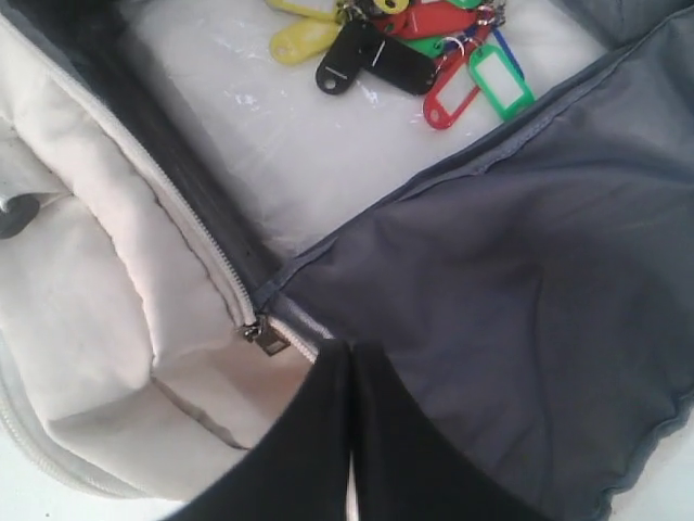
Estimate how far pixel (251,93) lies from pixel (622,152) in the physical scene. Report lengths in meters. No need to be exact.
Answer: 0.21 m
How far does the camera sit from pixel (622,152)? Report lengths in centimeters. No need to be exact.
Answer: 28 cm
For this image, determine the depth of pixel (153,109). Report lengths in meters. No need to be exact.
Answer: 0.32 m
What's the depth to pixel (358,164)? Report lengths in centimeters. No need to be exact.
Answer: 31 cm
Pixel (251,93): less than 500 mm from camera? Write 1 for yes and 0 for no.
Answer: 1
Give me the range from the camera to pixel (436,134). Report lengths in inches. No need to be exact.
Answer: 12 in
